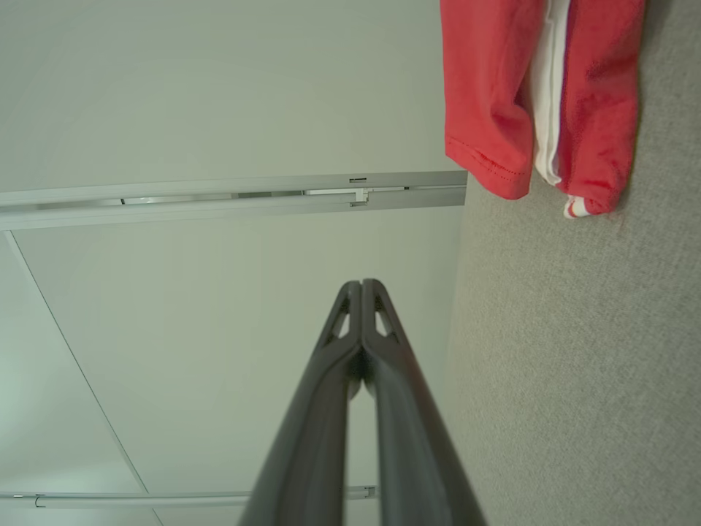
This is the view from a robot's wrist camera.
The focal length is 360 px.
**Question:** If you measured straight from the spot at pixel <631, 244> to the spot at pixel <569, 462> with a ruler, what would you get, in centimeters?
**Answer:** roughly 12.1 centimetres

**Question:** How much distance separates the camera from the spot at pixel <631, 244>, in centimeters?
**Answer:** roughly 14.3 centimetres

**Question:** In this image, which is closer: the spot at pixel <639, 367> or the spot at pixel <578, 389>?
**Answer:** the spot at pixel <639, 367>

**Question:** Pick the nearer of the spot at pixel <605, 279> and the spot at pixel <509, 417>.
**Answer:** the spot at pixel <605, 279>

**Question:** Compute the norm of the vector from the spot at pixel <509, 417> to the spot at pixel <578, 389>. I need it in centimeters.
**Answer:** roughly 8.6 centimetres

